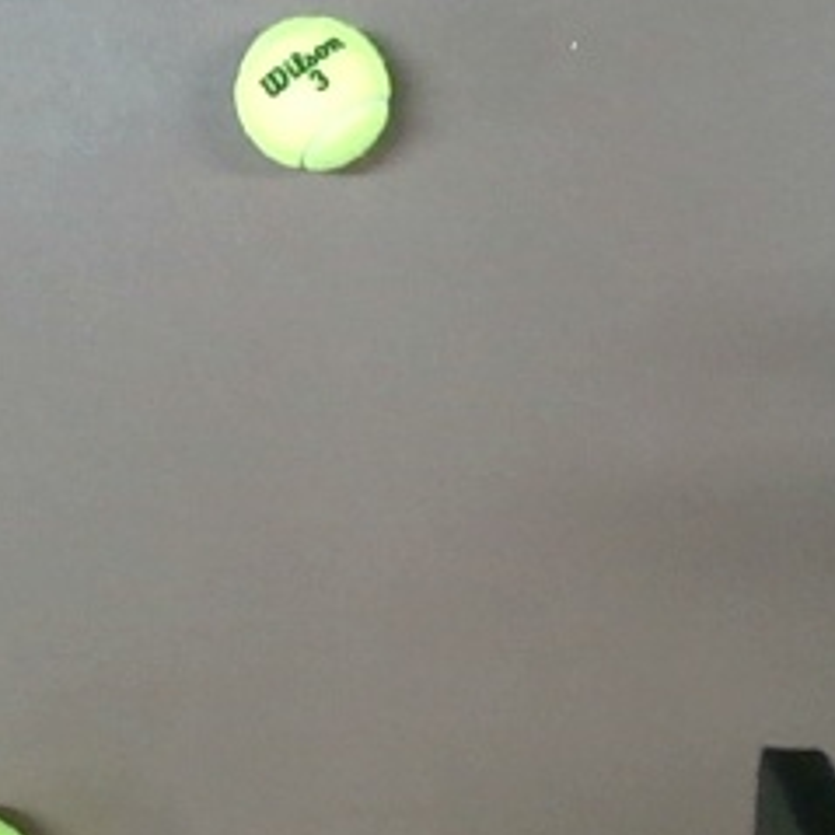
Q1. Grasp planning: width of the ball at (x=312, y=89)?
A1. 6.7 cm.

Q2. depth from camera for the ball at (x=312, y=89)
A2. 58.1 cm.

